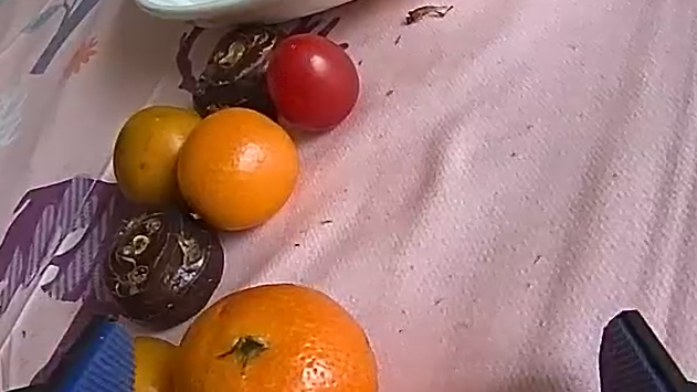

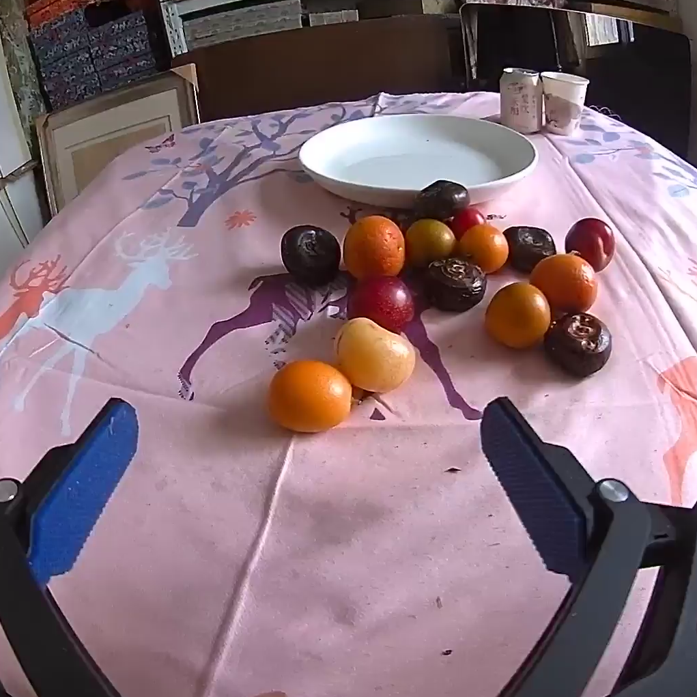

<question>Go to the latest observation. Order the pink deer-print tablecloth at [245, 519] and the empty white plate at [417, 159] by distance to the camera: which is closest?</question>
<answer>the pink deer-print tablecloth</answer>
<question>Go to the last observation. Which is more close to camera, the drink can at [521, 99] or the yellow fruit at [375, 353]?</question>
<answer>the yellow fruit</answer>
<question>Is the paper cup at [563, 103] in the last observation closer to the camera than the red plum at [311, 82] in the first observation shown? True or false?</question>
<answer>false</answer>
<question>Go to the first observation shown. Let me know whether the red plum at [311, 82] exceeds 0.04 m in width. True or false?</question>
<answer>false</answer>
